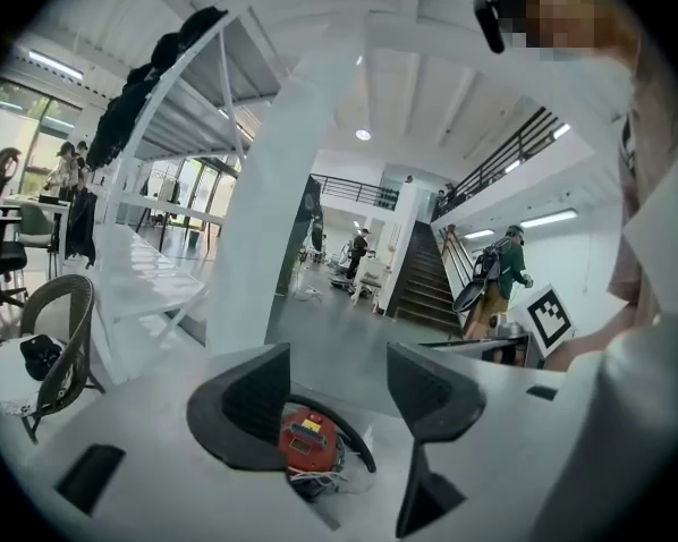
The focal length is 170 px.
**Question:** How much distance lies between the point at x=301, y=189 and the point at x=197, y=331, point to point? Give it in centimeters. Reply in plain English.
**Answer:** 112 cm

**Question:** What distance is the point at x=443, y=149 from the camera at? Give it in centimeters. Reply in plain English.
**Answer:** Estimated at 494 cm.

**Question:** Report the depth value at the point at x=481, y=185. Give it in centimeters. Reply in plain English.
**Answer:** It's about 284 cm away.

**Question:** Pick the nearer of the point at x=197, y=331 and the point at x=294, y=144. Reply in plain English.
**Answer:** the point at x=294, y=144

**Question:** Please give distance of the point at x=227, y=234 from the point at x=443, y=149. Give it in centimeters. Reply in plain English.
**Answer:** About 754 cm, straight-line.

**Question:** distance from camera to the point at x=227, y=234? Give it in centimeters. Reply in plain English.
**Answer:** Estimated at 64 cm.

